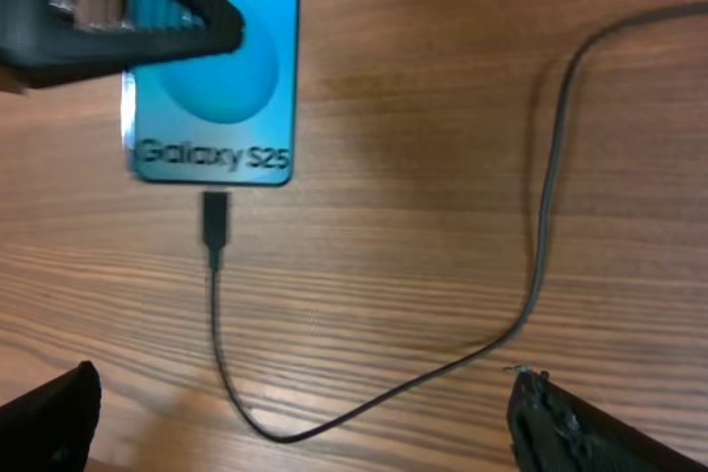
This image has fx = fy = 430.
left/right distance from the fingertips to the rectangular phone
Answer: Roughly 3.8 centimetres left for the rectangular phone.
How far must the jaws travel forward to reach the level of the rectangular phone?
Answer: 10.1 centimetres forward.
